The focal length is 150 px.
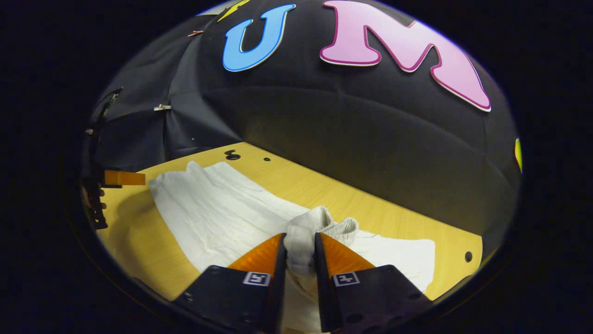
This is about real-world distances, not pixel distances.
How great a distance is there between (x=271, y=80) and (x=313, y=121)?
197 mm

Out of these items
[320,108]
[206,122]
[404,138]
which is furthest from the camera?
[206,122]

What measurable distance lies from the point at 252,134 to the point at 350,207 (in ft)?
1.53

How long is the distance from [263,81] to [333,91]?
231 millimetres

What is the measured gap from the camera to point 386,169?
0.32 metres

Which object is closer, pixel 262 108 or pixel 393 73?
pixel 393 73

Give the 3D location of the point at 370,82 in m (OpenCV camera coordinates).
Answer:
(0.152, -0.206, 0.227)

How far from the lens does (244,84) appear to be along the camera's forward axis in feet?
1.36

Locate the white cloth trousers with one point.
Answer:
(223, 213)

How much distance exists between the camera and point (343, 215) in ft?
1.08

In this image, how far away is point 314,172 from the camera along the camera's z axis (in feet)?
1.57

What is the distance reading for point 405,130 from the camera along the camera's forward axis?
0.24 m

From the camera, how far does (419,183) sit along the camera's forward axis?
0.901 ft

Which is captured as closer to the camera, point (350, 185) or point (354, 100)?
point (354, 100)

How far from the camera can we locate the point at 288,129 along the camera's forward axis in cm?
44.1

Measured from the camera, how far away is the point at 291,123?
42.1cm

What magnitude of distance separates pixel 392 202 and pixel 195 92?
0.91m

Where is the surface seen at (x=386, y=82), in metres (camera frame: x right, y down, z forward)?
(0.180, -0.201, 0.207)
